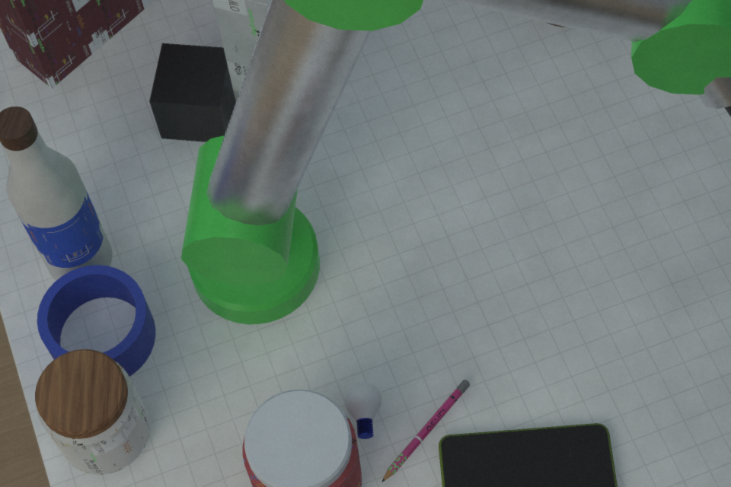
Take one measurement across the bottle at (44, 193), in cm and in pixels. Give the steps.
True size: about 5.9 cm
Endpoints: (14, 209), (79, 176)
Size in the image = sqrt((79 - 14)^2 + (209 - 176)^2) = 73 px
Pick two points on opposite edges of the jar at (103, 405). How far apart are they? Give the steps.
True size: about 7.6 cm
Endpoints: (48, 434), (134, 389)
Size in the image = sqrt((134 - 48)^2 + (434 - 389)^2) = 97 px
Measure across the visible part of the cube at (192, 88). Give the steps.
True size: about 8.9 cm
Endpoints: (189, 140), (196, 45)
Size in the image = sqrt((196 - 189)^2 + (140 - 45)^2) = 95 px
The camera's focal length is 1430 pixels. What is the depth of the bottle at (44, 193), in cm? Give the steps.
Depth = focal length * true size / size in the image = 1430 * 5.9 / 73 = 115.6 cm
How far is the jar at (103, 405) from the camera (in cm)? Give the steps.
Depth = focal length * true size / size in the image = 1430 * 7.6 / 97 = 112.0 cm
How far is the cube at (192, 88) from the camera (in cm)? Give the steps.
Depth = focal length * true size / size in the image = 1430 * 8.9 / 95 = 134.0 cm
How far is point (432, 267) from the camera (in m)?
1.283
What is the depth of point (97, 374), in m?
1.142
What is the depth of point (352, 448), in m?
1.111
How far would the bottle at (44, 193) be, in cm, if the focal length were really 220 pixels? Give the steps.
Depth = focal length * true size / size in the image = 220 * 5.9 / 73 = 17.8 cm
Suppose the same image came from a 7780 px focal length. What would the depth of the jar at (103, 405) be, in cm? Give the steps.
Depth = focal length * true size / size in the image = 7780 * 7.6 / 97 = 609.6 cm
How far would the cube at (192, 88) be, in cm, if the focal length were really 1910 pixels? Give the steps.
Depth = focal length * true size / size in the image = 1910 * 8.9 / 95 = 178.9 cm
